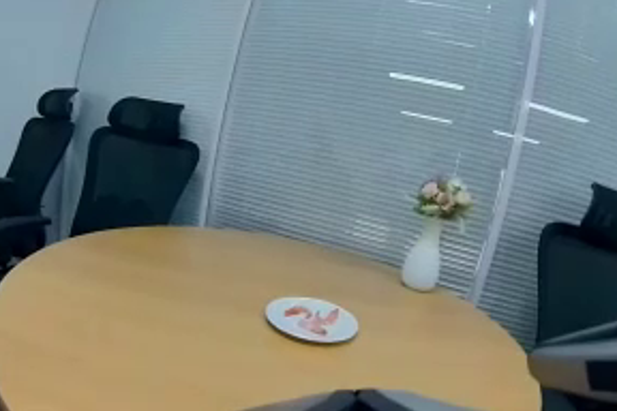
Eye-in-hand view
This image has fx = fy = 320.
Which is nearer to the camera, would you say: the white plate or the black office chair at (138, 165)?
The white plate.

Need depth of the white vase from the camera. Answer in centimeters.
About 81.9 cm.

